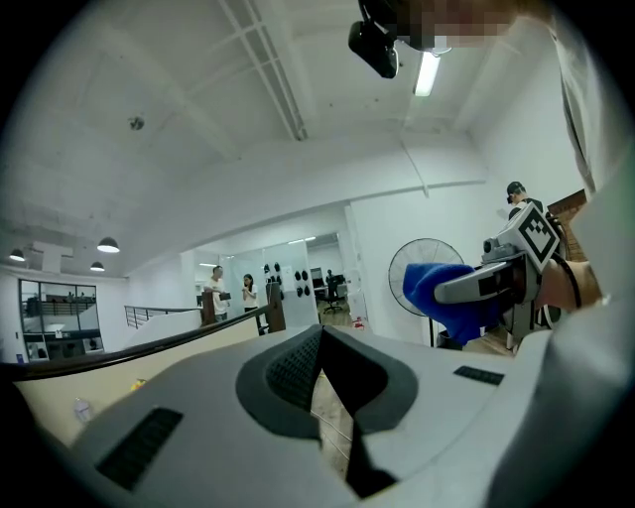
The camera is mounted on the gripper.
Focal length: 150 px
**Depth-wise, the cloth at (428,293) or the surface at (354,180): which comes first?**
the cloth at (428,293)

**Depth-wise, the surface at (303,305) or the surface at (277,320): which comes first?**
the surface at (277,320)

**Depth-wise, the surface at (205,332) or the surface at (205,141): which comes first?**
the surface at (205,332)

**Depth-wise, the surface at (448,181) or the surface at (447,321): which comes first?**
the surface at (447,321)

**how far away is the surface at (448,181) from the cloth at (428,293)
[meters] No need to be exact.**
2.4 meters

